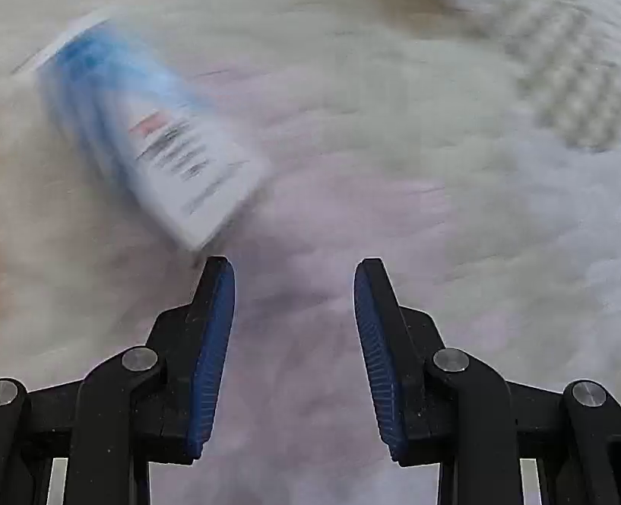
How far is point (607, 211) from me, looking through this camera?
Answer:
0.186 m
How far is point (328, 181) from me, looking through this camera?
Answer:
0.154 m
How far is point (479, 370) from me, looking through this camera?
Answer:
0.081 m
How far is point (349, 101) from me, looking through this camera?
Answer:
0.162 m
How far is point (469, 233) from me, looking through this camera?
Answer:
0.163 m
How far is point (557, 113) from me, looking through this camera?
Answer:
0.191 m
